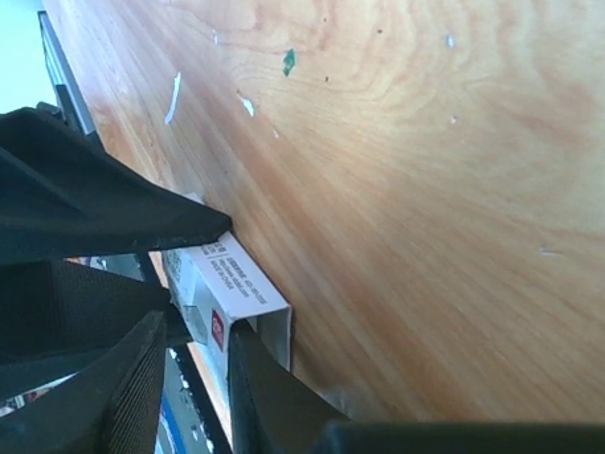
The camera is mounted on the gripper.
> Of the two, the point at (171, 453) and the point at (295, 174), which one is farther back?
The point at (171, 453).
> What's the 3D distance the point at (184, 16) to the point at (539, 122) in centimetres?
13 centimeters.
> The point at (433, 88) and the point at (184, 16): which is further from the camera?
The point at (184, 16).
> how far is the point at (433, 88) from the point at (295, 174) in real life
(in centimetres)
5 centimeters.
